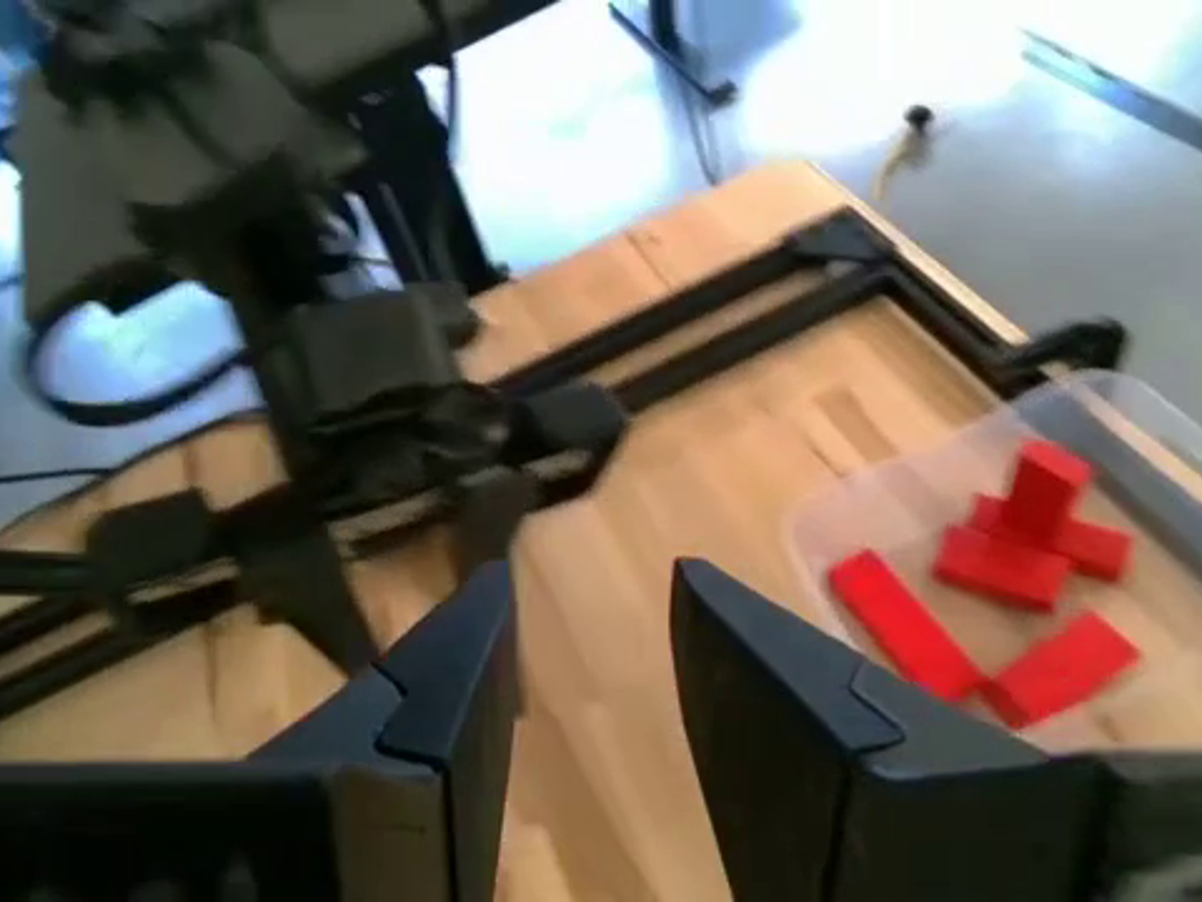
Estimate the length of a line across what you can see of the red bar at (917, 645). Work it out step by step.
Physical size ≈ 8.7 cm
Opposite edges: (845, 562), (960, 695)
Size in the image = √((960 − 845)² + (695 − 562)²) = 176 px
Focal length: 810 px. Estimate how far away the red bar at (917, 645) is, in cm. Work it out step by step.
Depth = focal length × physical size ÷ size in the image = 810 × 8.7 ÷ 176 = 40.0 cm
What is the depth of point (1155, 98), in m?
1.87
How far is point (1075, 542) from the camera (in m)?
0.42
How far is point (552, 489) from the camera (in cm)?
33.1
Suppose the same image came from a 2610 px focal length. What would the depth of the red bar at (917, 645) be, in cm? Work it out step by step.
Depth = focal length × physical size ÷ size in the image = 2610 × 8.7 ÷ 176 = 129.0 cm
